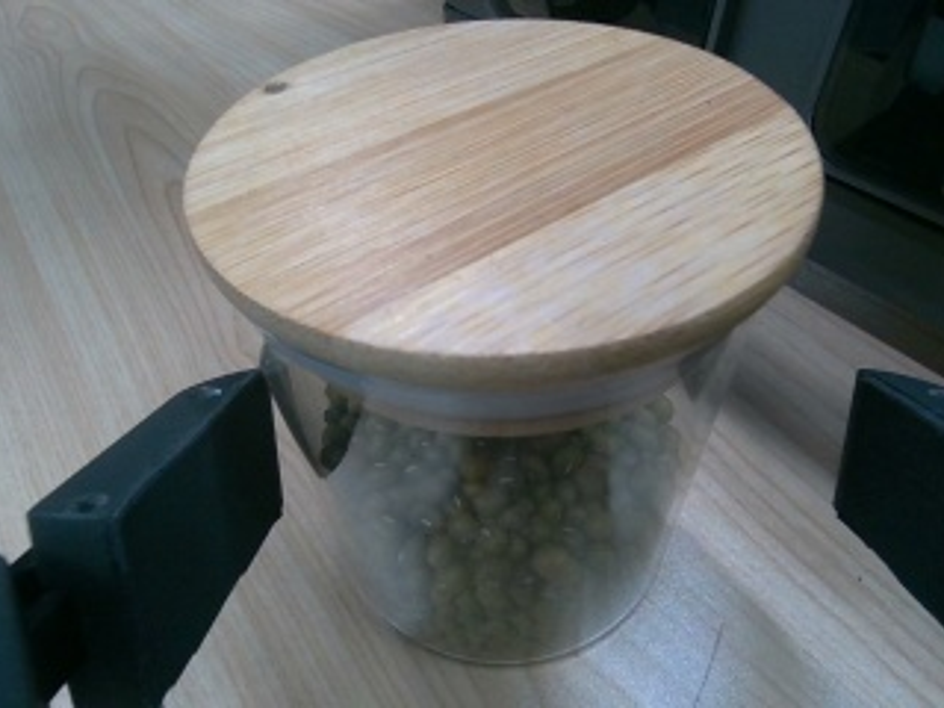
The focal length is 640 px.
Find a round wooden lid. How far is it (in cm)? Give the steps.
Location: (502, 202)
Edge pixels: (187, 205), (818, 205)
Apparent size = 818 - 187 = 631 px
True size ~ 7.7 cm
Distance = focal length * true size / apparent size = 640 * 7.7 / 631 = 7.8 cm
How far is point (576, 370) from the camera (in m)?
0.062
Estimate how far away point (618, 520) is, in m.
0.097
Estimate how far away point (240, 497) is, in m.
0.082
